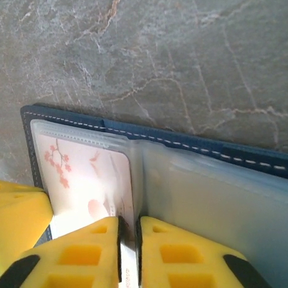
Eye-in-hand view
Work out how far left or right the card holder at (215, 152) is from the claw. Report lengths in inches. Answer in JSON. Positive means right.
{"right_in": 0.9}

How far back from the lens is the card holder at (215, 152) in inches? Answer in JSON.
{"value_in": 2.6}

